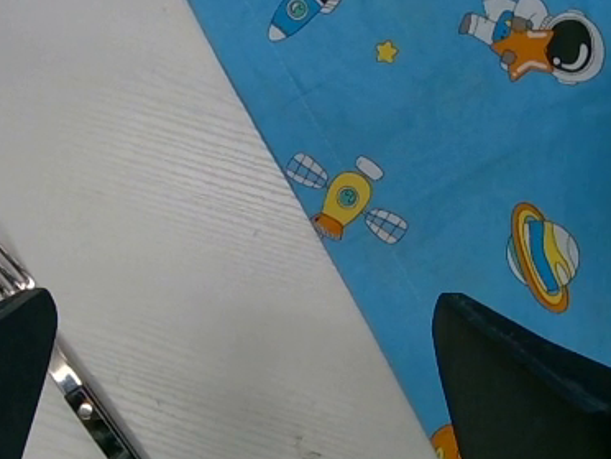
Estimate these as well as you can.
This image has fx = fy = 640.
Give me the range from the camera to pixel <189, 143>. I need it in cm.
33 cm
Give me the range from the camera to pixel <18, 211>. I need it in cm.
33 cm
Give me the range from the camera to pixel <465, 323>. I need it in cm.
13 cm
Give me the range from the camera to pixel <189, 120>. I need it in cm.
33 cm
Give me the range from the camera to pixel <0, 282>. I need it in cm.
32 cm
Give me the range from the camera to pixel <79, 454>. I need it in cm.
32 cm
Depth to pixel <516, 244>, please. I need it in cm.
34 cm
